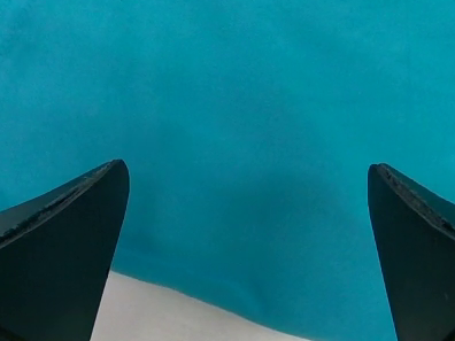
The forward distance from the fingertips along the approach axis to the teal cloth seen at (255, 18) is 9.6 cm.
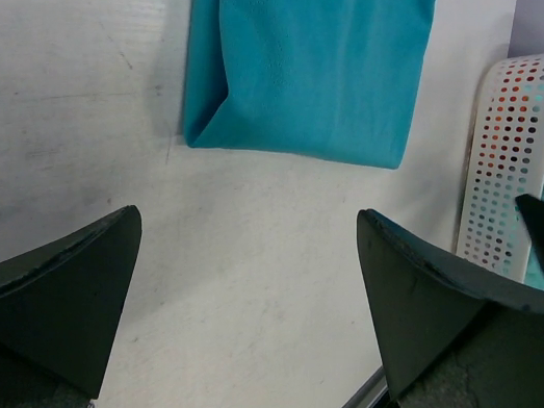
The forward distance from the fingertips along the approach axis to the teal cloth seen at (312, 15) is 13.0 cm.
